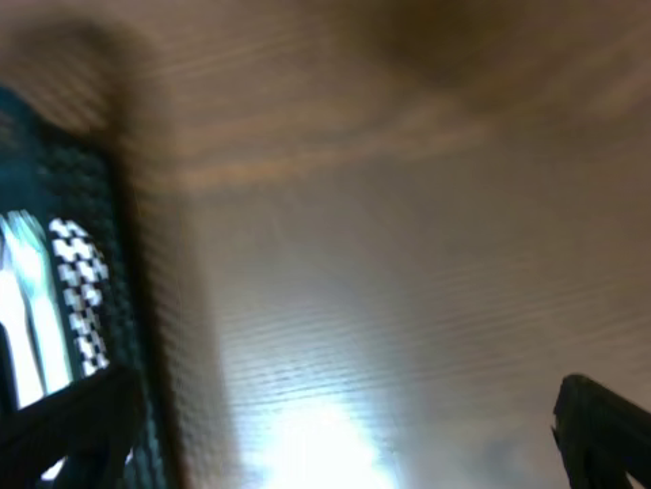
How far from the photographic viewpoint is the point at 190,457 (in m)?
0.293

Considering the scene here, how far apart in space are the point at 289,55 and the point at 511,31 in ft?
0.429

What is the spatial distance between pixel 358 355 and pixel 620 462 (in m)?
0.206

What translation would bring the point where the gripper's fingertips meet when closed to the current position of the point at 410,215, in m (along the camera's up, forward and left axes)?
(0.052, 0.168, -0.047)

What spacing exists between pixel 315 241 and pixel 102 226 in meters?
0.122

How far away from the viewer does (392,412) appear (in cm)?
27.3

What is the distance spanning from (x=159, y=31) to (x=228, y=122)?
0.071 m

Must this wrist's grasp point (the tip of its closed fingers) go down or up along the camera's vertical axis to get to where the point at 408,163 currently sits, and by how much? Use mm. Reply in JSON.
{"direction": "up", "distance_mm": 83}

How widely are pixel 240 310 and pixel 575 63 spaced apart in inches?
9.75

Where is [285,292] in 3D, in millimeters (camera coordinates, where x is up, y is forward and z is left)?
(-30, 277, 24)

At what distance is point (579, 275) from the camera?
0.252 m

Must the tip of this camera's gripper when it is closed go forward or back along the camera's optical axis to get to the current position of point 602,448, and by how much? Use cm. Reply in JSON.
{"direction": "back", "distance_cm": 1.8}

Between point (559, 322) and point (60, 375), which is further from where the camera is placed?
point (60, 375)

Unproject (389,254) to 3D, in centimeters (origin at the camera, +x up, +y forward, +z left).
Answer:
(-0.6, 26.6, -3.9)

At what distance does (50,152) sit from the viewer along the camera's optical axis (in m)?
0.220

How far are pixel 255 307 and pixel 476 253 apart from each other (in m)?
0.140

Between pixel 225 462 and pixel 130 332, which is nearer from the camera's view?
pixel 130 332

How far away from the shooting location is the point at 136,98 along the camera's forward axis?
0.280 m

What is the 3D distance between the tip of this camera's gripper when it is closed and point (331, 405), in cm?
19.5

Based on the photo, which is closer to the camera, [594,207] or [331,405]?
[594,207]

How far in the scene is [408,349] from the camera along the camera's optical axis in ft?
0.883

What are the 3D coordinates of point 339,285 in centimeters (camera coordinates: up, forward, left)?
(-2.5, 27.2, -0.9)

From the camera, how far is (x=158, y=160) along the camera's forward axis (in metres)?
0.282

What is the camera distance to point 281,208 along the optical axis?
0.273 m

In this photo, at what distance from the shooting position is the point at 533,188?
0.252 metres
